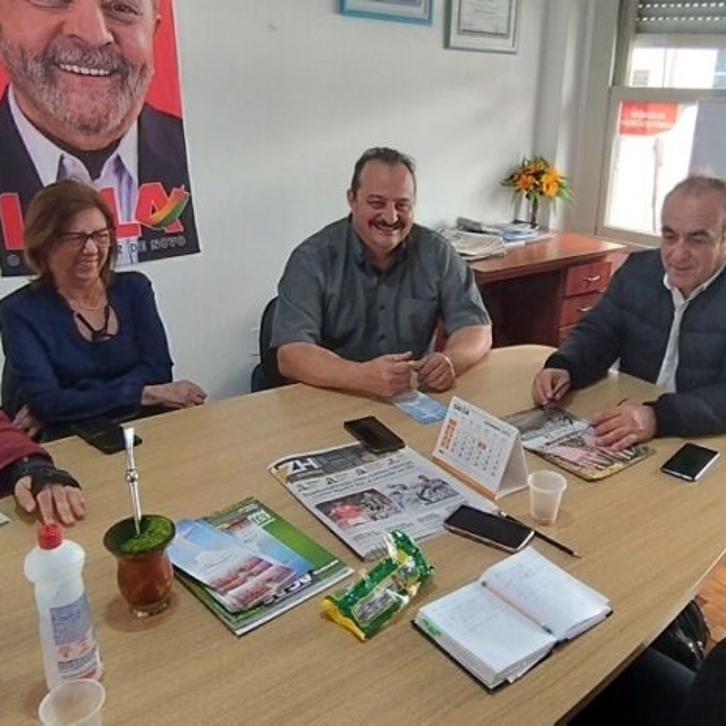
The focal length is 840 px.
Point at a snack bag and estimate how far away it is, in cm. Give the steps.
Location: (380, 589)
Edges: (341, 625), (420, 550)
Span in pixels = √((420 - 341)² + (625 - 550)²) = 109 px
Physical span ≈ 14.1 cm
Distance from the camera = focal length · physical span / span in pixels = 840 · 14.1 / 109 = 108.7 cm
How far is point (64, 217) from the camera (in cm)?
179.3
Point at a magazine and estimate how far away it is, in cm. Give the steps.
Location: (373, 494)
Edges: (272, 473), (491, 509)
Span in pixels = √((491 - 272)² + (509 - 473)²) = 222 px
Physical span ≈ 35.7 cm
Distance from the camera = focal length · physical span / span in pixels = 840 · 35.7 / 222 = 135.1 cm
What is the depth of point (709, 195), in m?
1.712
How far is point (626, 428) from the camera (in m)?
1.545
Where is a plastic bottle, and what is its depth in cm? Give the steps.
Location: (63, 608)
Edges: (47, 525), (74, 678)
Span in pixels = √((74 - 47)² + (678 - 525)²) = 155 px
Physical span ≈ 16.9 cm
Distance from the camera = focal length · physical span / span in pixels = 840 · 16.9 / 155 = 91.6 cm
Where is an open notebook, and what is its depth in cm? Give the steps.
Location: (511, 617)
Edges: (431, 639), (603, 595)
Span in pixels = √((603 - 431)² + (639 - 595)²) = 178 px
Physical span ≈ 22.5 cm
Distance from the camera = focal length · physical span / span in pixels = 840 · 22.5 / 178 = 106.2 cm
